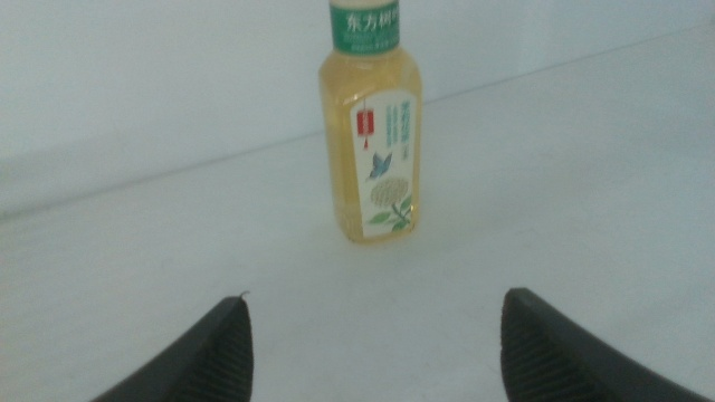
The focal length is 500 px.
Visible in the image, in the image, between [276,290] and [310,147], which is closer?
[276,290]

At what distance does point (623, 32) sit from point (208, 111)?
49.4 cm

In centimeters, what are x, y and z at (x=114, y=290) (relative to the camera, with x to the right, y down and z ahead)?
(-17.9, 6.3, 36.6)

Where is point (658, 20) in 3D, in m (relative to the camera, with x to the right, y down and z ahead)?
(0.363, -0.225, 0.623)

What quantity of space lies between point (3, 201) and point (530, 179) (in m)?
0.45

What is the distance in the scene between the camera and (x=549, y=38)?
56.8cm

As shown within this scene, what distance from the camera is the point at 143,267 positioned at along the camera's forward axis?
1.254 feet

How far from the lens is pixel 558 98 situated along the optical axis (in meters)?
0.53

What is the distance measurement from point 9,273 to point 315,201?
24.0cm

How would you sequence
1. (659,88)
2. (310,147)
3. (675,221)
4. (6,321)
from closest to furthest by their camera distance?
(6,321) → (675,221) → (310,147) → (659,88)

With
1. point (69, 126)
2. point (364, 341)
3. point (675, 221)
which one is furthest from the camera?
point (69, 126)

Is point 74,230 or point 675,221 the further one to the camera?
point 74,230

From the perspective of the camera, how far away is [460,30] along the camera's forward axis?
513 millimetres

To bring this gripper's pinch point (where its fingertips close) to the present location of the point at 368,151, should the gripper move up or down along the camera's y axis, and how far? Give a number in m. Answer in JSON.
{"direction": "up", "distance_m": 0.062}

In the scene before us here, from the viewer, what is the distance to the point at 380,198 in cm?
35.6

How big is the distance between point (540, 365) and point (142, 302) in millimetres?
324

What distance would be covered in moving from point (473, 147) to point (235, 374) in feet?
1.32

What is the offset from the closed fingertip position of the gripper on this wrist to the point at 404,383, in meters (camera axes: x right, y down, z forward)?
(0.021, 0.077, 0.177)

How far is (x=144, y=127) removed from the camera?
44.4 centimetres

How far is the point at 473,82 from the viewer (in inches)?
22.09

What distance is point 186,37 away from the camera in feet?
1.35

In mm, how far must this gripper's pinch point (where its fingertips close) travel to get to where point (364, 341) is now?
209

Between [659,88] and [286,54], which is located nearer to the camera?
[286,54]

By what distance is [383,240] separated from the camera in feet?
1.27

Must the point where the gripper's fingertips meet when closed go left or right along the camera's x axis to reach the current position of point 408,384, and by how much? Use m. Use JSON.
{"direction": "right", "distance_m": 0.023}

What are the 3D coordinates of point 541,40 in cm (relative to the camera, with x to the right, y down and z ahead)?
(19.8, -18.2, 56.5)

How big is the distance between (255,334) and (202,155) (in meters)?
0.22
